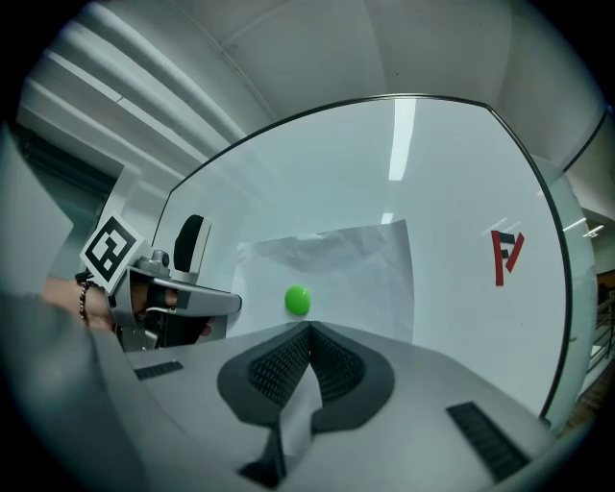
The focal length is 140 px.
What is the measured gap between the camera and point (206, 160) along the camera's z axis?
2.369 ft

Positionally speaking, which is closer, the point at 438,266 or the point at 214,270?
the point at 438,266

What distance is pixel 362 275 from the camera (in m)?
0.135

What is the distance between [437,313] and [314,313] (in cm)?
11.9

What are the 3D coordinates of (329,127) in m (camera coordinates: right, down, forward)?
(0.036, -0.218, 0.220)

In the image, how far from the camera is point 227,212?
0.823 feet

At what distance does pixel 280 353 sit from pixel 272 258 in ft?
0.415

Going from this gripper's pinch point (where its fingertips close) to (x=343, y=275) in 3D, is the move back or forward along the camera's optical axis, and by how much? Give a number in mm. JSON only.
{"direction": "forward", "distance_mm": 36}

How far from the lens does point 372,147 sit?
173mm

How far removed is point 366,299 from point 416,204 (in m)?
0.114

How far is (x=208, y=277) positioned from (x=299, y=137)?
0.307 m

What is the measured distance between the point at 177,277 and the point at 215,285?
0.585ft

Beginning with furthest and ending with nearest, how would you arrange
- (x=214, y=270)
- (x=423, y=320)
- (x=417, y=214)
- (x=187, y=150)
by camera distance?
1. (x=187, y=150)
2. (x=214, y=270)
3. (x=417, y=214)
4. (x=423, y=320)

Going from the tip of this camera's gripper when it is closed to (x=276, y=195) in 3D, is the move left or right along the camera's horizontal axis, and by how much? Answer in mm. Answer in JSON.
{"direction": "left", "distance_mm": 43}

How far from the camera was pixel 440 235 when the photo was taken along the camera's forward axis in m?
0.115

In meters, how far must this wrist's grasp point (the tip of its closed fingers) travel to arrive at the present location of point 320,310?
0.040

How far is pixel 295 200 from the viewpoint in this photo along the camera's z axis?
194mm

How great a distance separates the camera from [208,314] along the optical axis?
0.133 meters

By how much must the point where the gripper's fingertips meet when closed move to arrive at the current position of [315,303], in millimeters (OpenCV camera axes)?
(14, 6, 38)

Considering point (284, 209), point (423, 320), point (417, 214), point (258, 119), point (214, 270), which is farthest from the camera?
point (258, 119)

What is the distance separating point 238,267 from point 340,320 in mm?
156

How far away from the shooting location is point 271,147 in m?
0.265

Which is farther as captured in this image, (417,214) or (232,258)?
(232,258)

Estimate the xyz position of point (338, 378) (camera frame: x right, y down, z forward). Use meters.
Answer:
(0.016, 0.072, 0.062)

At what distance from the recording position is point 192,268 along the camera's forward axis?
22.5cm

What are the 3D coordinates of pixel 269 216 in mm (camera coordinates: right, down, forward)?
(-57, -43, 204)

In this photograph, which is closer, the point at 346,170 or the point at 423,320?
the point at 423,320
